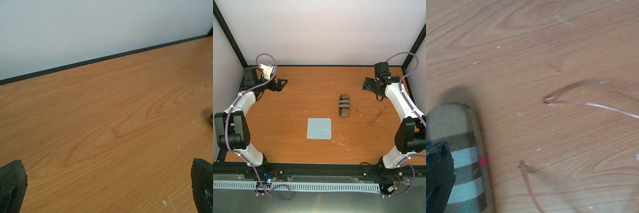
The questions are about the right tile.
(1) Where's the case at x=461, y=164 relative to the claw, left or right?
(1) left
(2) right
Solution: 1
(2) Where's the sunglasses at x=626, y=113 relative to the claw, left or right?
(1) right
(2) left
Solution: 1
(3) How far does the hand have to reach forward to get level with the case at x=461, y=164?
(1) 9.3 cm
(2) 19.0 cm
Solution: 1
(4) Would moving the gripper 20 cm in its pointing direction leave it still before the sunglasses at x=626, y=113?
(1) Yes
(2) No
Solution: 2
